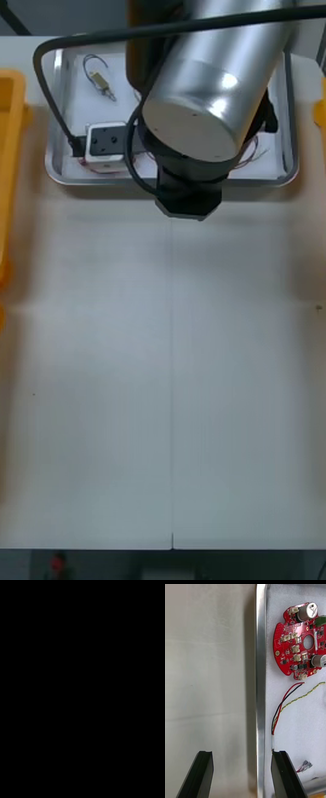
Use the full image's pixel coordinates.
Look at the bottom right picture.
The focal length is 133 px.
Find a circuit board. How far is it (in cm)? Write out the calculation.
Pixel: (301, 647)
Endpoints: (299, 604), (299, 679)
Size in pixels = 679 - 604 = 75 px
Real size ~ 9.6 cm
Depth = focal length * real size / size in pixels = 133 * 9.6 / 75 = 17.0 cm
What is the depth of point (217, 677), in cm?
16.9
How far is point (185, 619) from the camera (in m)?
0.144
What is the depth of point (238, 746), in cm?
20.6
